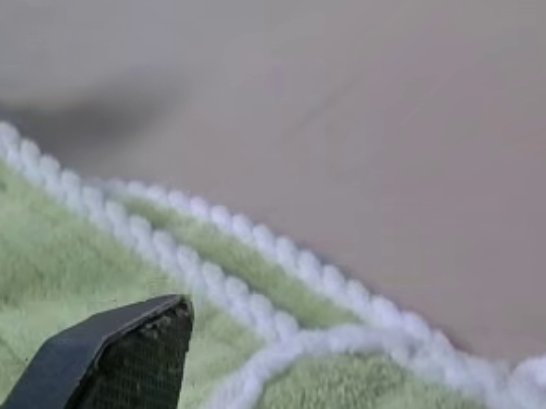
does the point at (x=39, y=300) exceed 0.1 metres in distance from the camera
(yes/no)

Yes

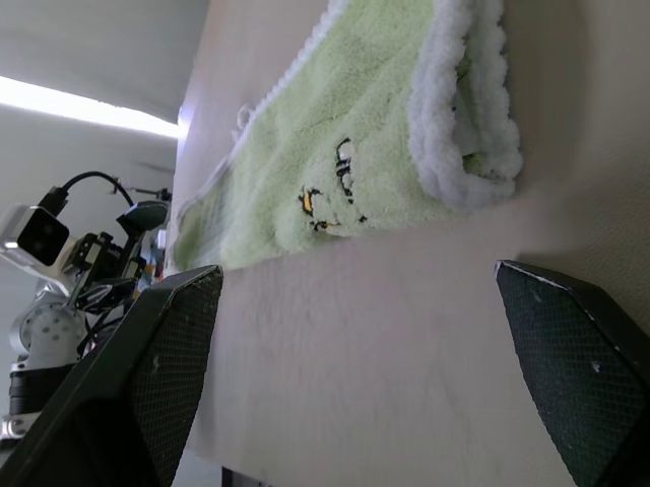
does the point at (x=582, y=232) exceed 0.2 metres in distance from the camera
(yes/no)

No

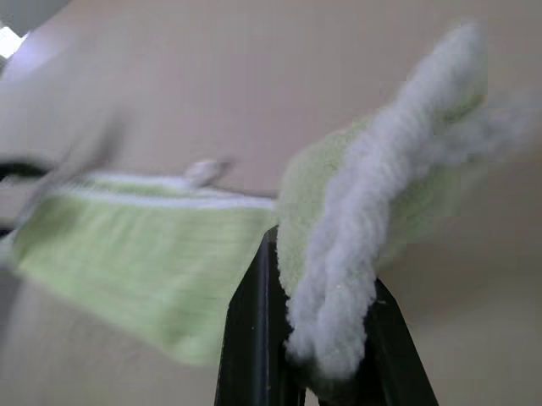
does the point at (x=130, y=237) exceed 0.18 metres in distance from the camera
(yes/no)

Yes

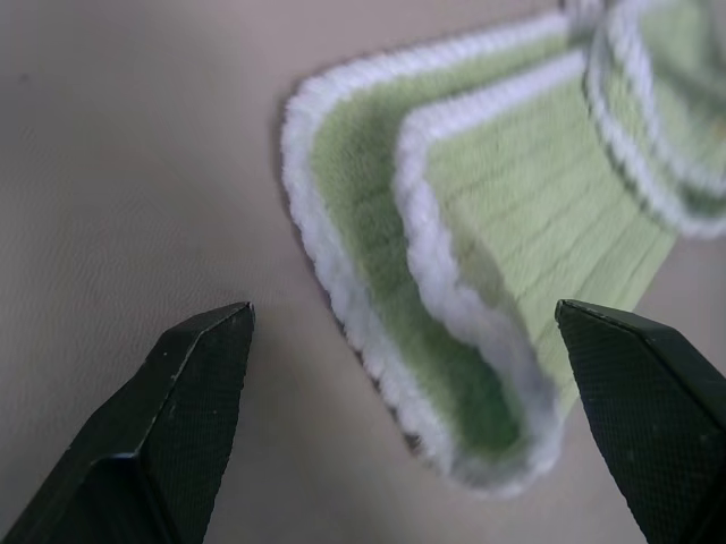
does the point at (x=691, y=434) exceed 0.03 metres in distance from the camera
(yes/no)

Yes

